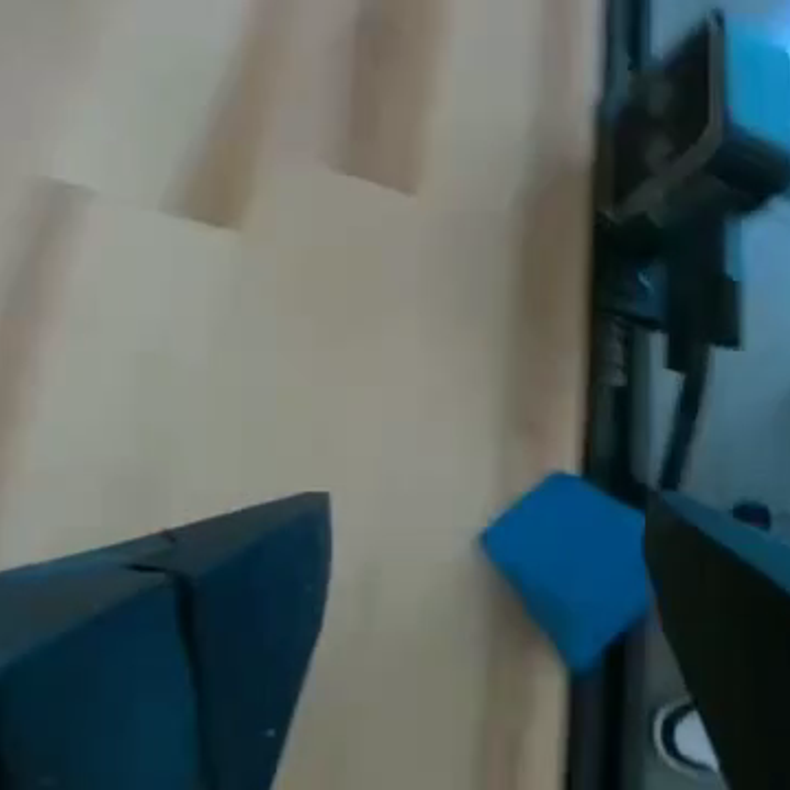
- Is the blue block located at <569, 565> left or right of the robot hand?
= right
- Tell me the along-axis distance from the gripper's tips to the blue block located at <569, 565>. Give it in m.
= 0.050
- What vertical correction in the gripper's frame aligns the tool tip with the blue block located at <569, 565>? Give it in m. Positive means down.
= 0.039
